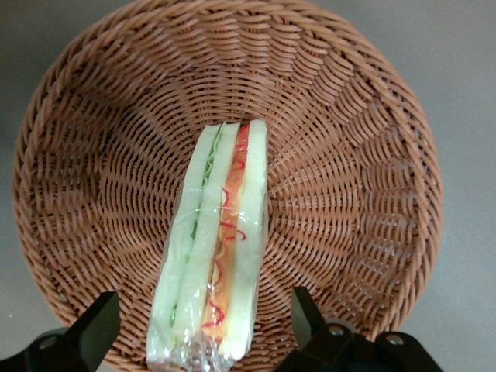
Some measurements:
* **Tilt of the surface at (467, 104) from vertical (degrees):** 90
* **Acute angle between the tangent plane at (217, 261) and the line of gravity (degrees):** 46
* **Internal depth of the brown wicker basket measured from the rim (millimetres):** 45
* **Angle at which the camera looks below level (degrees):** 79
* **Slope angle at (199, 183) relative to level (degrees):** 49
